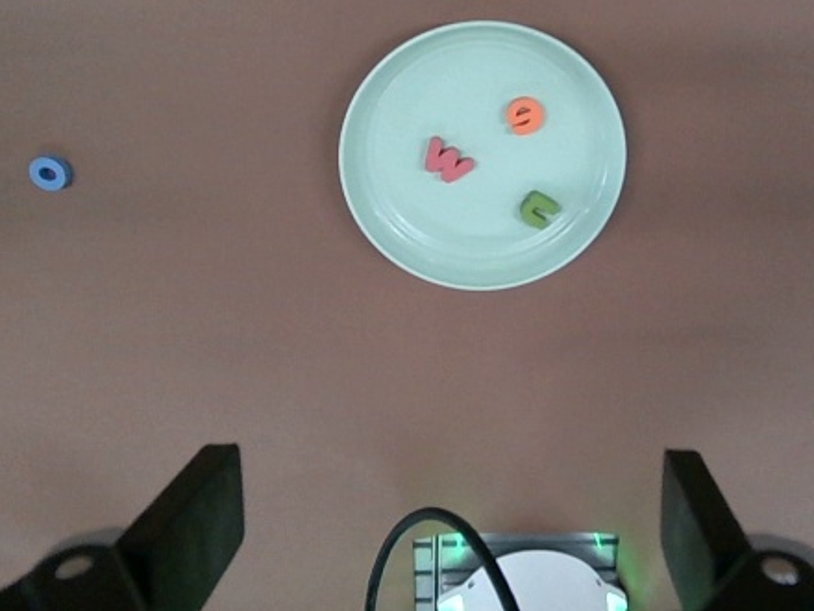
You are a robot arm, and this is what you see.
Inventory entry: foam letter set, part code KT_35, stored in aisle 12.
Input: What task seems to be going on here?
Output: It looks like a robot gripper is sorting small letter-shaped pieces onto a plate.
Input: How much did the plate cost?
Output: I can't tell the plate's price from the photo.
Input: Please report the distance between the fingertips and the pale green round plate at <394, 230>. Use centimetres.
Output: 37.4
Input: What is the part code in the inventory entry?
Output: KT_35
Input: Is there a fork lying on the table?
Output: No, there is no fork in view.
